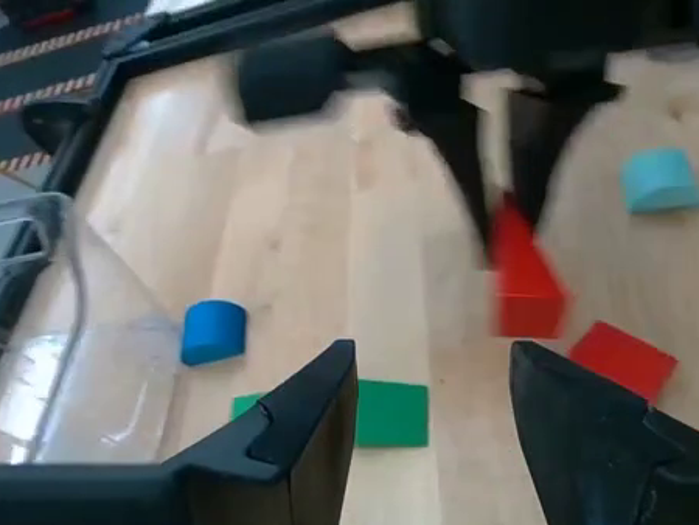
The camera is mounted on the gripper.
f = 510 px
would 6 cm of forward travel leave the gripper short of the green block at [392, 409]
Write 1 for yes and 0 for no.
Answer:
1
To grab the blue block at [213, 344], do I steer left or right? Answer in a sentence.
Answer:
The side of the gripper that the blue block at [213, 344] is on is the left.
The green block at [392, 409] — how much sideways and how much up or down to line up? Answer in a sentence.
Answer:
For the TCP to aim directly at the green block at [392, 409], the required in-plane correction is 0.8 cm to the left and 8.4 cm down.
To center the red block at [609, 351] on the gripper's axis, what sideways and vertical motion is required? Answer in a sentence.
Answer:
To center the red block at [609, 351] on the tool axis, the gripper moves 8.5 cm to the right and 4.6 cm down.
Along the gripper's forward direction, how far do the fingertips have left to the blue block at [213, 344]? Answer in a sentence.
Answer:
For the fingertips to be even with the blue block at [213, 344], the arm must advance 15.6 cm.
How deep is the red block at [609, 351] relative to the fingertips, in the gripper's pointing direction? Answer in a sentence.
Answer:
The forward distance from the fingertips along the gripper's pointing direction to the red block at [609, 351] is 9.7 cm.
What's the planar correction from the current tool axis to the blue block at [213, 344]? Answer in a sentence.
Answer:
The in-plane displacement from the gripper axis to the blue block at [213, 344] amounts to 10.8 cm to the left and 7.2 cm down.
